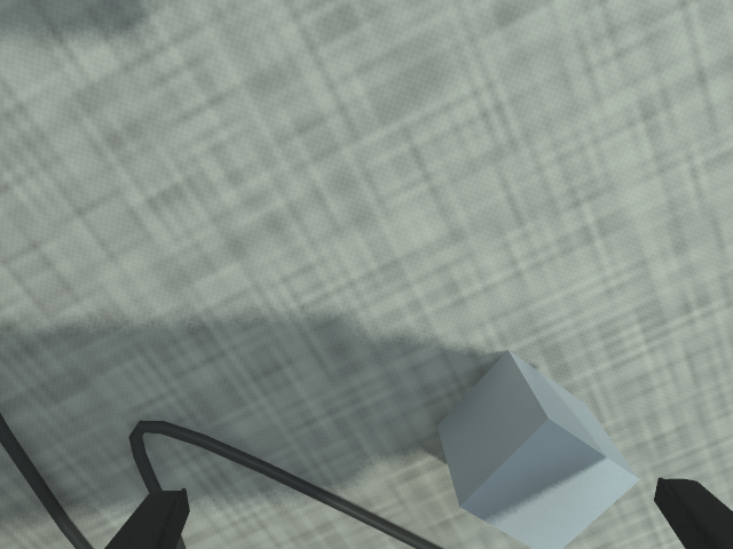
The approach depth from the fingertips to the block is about 1.7 cm.
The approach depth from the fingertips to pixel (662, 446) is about 5.4 cm.
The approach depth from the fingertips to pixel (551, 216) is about 5.0 cm.
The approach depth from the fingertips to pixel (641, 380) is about 5.3 cm.
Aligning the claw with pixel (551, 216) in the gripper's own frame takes 3.8 cm right and 4.9 cm up.
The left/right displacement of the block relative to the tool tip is 2.9 cm right.
